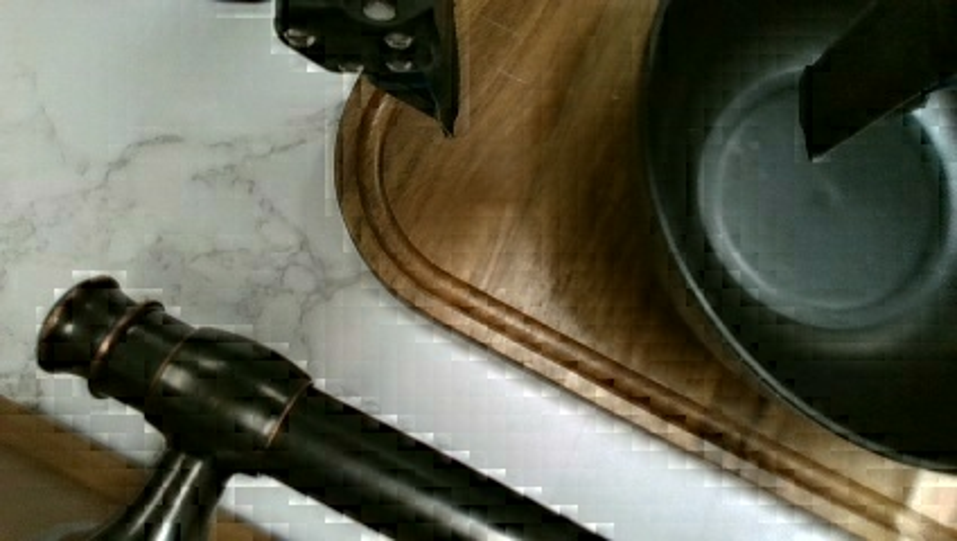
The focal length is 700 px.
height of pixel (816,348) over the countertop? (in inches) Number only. 0.8
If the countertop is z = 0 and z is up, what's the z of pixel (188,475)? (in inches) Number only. 3.3
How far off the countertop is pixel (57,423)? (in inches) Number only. 0.0
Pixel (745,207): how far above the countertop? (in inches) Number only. 0.6
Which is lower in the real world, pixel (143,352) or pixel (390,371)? pixel (390,371)
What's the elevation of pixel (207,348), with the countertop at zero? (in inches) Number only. 3.3
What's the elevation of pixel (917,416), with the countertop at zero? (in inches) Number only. 2.0
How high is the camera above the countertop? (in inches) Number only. 9.5
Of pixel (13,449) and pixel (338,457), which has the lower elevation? pixel (13,449)
